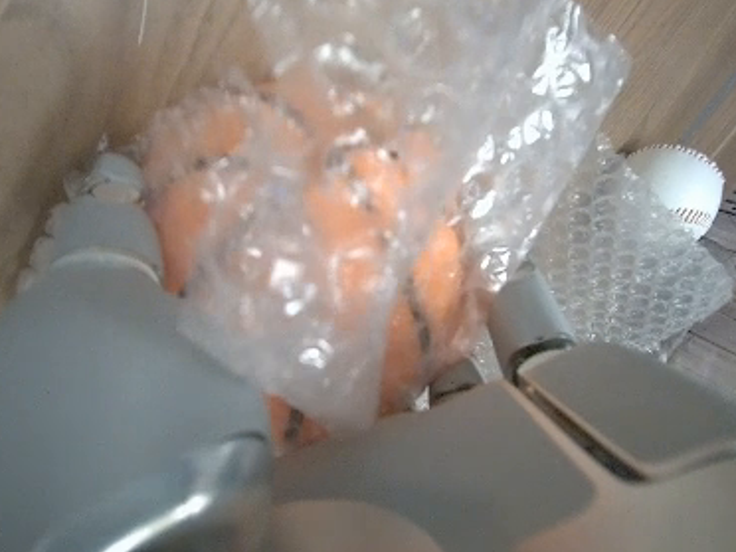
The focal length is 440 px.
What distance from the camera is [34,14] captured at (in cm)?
9.6

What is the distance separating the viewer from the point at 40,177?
0.109 m

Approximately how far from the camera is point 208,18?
119 millimetres

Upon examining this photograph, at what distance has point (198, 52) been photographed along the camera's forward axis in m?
0.120

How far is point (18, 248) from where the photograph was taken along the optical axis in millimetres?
112

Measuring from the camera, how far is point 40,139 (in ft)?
0.347

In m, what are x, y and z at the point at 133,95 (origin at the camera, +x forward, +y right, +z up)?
(0.115, -0.063, 0.044)

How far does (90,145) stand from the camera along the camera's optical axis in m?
0.113

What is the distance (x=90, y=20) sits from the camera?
10.3 cm

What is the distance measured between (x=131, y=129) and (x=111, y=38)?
20mm

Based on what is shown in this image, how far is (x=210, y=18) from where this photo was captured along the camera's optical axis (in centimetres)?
11.9

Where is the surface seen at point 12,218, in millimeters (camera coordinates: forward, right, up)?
(109, -94, 14)

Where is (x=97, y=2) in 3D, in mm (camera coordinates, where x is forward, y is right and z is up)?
(102, -65, 60)
